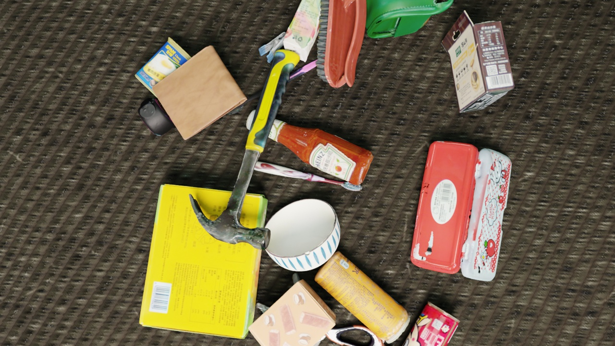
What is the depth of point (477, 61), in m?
0.65
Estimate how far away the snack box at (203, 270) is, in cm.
67.0
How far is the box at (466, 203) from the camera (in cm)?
67.7
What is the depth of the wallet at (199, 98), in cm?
66.9
